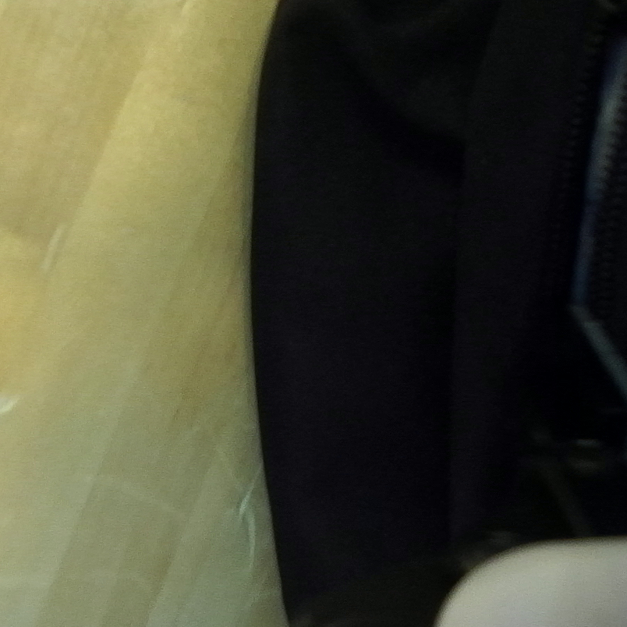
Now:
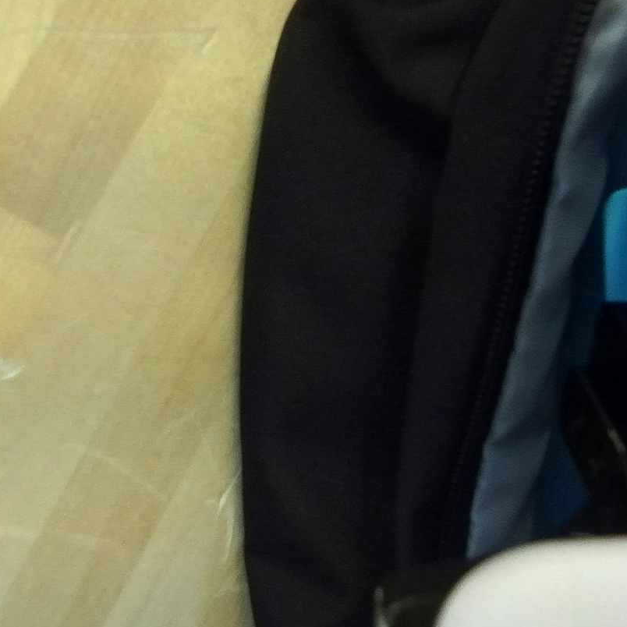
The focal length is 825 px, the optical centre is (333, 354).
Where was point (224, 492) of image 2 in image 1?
[243, 498]
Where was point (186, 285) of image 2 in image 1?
[186, 282]
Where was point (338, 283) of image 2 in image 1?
[359, 267]
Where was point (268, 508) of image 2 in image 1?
[297, 514]
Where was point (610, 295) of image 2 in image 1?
moved
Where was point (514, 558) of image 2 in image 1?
on the gripper
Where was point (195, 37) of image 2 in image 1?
out of view
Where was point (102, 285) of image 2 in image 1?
[96, 293]
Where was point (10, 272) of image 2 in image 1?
out of view
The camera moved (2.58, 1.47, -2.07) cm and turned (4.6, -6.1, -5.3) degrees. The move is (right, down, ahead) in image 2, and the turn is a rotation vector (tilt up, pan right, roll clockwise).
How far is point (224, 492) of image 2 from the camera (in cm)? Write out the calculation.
Match in image 1: (243, 498)
Lens distortion: small
With the camera's turn undone = (243, 498) rotated by (-4.6, 6.1, 5.3) degrees = (314, 561)
Disparity in x = 314 - 224 = 90 px
Pixels from centre = 314 - 333 = -19 px
Depth = (focal length × move right - pixels from centre × move ahead) / disparity = (825 × 2.58 - (-19) × (-2.07)) / 90 = (2128.5 - 39.33) / 90 = 2089.17 / 90 = 23.2 cm
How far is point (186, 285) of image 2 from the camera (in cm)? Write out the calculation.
Match in image 1: (186, 282)
Lens distortion: small
With the camera's turn undone = (186, 282) rotated by (-4.6, 6.1, 5.3) degrees = (280, 340)
Disparity in x = 280 - 186 = 94 px
Pixels from centre = 280 - 333 = -53 px
Depth = (focal length × move right - pixels from centre × move ahead) / disparity = (825 × 2.58 - (-53) × (-2.07)) / 94 = (2128.5 - 109.71) / 94 = 2018.79 / 94 = 21.5 cm
